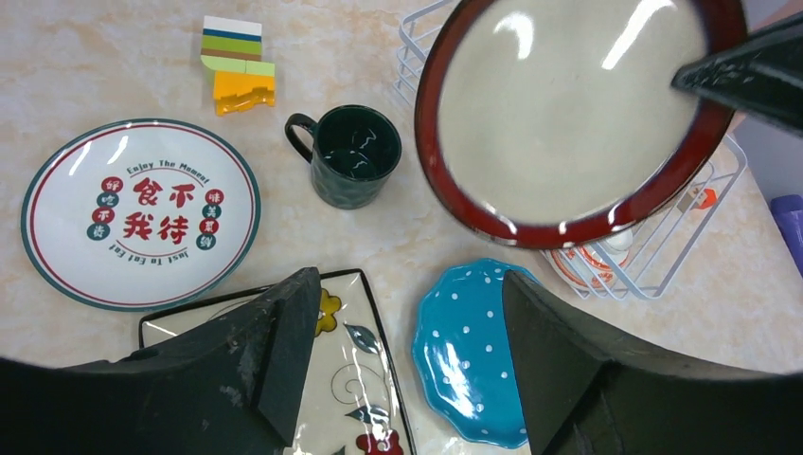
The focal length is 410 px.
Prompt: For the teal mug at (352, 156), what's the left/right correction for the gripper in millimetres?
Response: Left: 67 mm.

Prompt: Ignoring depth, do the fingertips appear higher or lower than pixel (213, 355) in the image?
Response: Higher.

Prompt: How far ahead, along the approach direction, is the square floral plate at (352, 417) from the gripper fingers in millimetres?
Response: Approximately 31 mm.

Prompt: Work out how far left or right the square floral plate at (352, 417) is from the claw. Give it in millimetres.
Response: Left: 53 mm.

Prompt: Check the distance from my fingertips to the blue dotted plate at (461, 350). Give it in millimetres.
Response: Approximately 323 mm.

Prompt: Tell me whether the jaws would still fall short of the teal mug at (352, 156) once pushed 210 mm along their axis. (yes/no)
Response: Yes.

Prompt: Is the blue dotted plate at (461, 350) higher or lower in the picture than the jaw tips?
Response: Lower.

